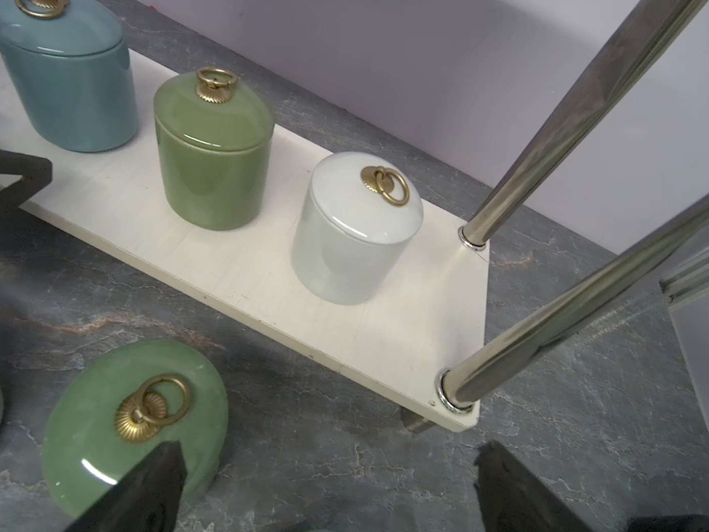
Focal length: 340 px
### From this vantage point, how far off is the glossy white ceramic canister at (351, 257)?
21.2 centimetres

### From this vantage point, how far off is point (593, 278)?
15.4 centimetres

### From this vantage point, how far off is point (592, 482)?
32.7 centimetres

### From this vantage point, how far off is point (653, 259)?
13.7 centimetres

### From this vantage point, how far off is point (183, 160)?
20.5 centimetres

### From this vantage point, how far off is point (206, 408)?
16.6 centimetres

